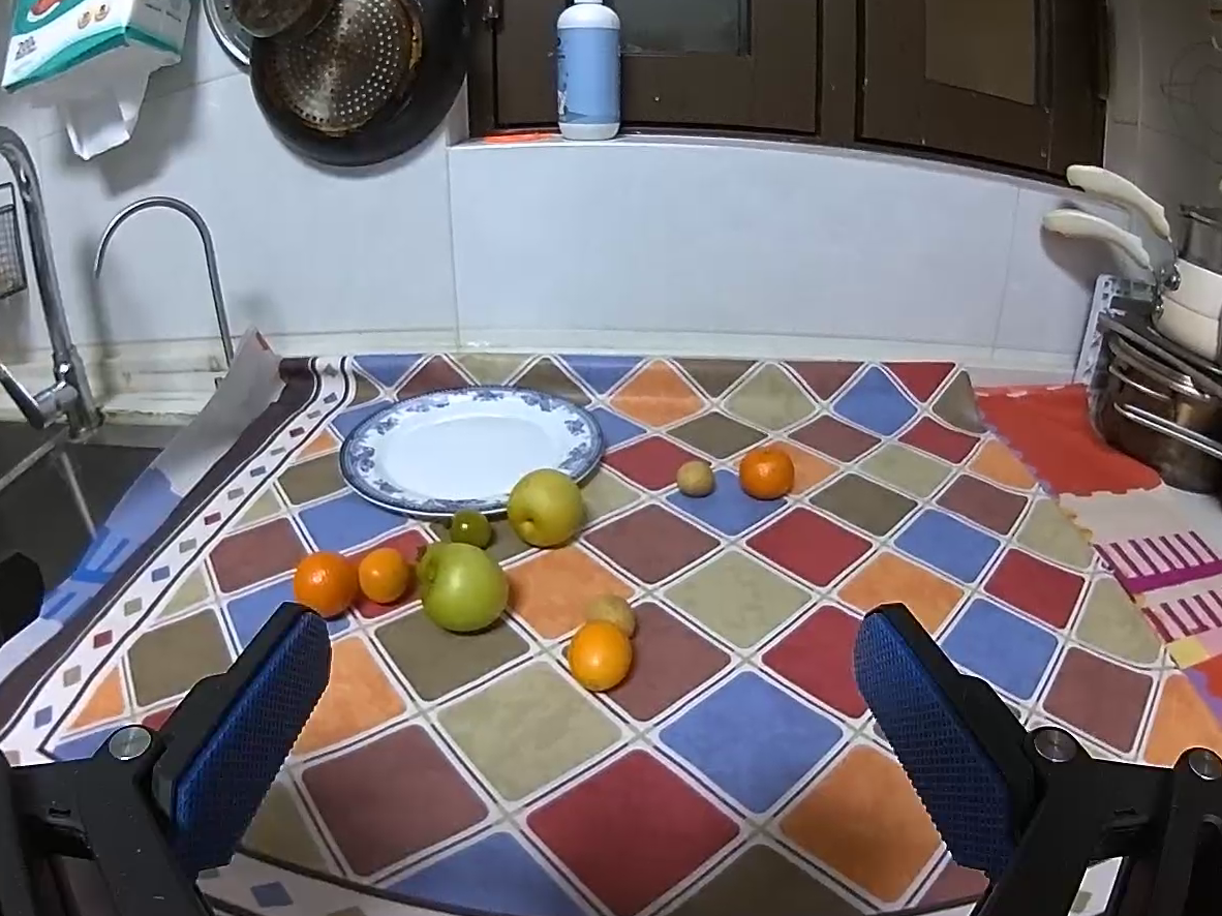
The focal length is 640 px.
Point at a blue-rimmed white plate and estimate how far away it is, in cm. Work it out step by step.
Pixel: (436, 454)
Opposite edges: (340, 467), (601, 436)
Apparent size = sqrt((601 - 340)**2 + (467 - 436)**2) = 263 px
True size ~ 21.6 cm
Depth = focal length * true size / apparent size = 640 * 21.6 / 263 = 52.6 cm
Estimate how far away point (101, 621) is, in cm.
31.7
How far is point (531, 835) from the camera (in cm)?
22.9
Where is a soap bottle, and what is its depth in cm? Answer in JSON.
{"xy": [585, 25], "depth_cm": 50.3}
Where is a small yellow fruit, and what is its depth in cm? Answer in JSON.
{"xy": [695, 478], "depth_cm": 46.4}
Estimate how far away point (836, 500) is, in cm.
46.2
